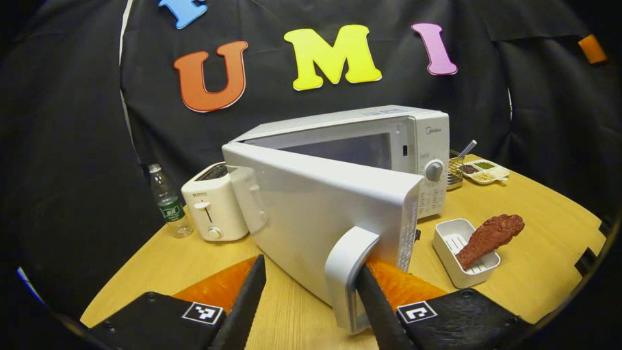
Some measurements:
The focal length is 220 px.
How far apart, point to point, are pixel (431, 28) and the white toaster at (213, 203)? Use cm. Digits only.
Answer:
108.1
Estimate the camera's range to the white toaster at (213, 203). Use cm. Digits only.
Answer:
40.9
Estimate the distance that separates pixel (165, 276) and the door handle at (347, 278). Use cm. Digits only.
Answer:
41.2
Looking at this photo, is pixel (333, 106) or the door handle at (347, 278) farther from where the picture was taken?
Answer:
pixel (333, 106)
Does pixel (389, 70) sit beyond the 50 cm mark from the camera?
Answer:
Yes.
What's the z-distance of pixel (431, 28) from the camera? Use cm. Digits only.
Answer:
62.8
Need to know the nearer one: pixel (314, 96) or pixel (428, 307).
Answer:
pixel (428, 307)
